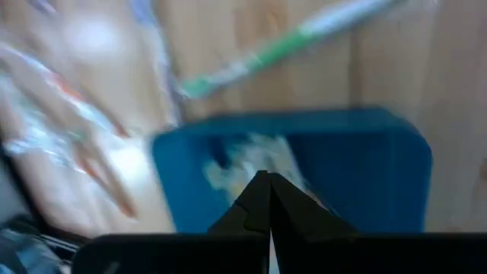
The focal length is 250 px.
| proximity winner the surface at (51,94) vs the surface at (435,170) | The surface at (435,170) |
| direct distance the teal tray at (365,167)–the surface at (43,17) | 0.365 m |
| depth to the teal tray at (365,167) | 0.199 m |
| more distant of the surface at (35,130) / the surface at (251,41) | The surface at (35,130) |
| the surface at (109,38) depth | 0.248 m |
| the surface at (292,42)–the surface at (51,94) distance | 0.318 m |
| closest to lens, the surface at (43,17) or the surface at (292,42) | The surface at (292,42) |
